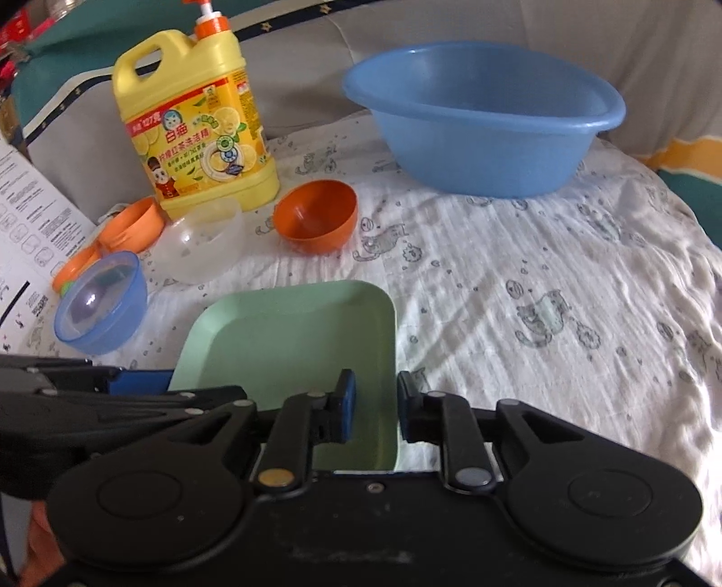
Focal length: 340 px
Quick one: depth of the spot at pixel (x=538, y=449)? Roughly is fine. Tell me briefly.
6 cm.
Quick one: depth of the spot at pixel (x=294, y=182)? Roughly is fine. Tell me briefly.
35 cm.
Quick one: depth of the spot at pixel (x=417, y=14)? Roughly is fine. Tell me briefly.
31 cm.
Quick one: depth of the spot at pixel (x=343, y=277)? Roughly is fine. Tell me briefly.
24 cm.
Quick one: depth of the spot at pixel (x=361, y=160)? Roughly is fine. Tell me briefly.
35 cm.
